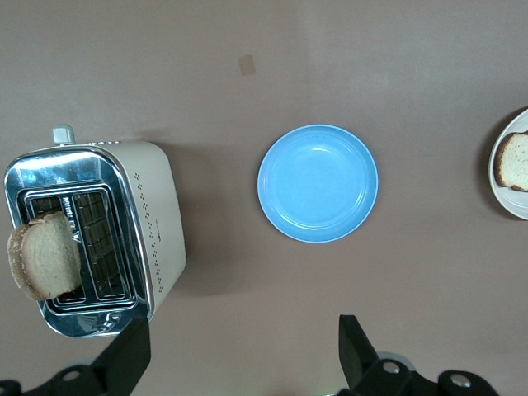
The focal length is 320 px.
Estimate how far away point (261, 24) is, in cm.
49.9
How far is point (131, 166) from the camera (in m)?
0.40
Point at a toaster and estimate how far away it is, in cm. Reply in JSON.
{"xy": [112, 189], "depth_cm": 37.4}
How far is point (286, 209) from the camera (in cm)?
55.3
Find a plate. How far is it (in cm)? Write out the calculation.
Pixel: (318, 173)
Endpoints: (257, 183), (377, 183)
Size in the image = 377 - 257 = 120 px
Physical size ≈ 19.9 cm
Depth = focal length * physical size / size in the image = 320 * 19.9 / 120 = 53.1 cm
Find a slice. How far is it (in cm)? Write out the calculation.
Pixel: (44, 261)
Endpoints: (30, 220), (57, 296)
Size in the image = sqrt((57 - 30)^2 + (296 - 220)^2) = 81 px
Physical size ≈ 9.7 cm
Depth = focal length * physical size / size in the image = 320 * 9.7 / 81 = 38.3 cm
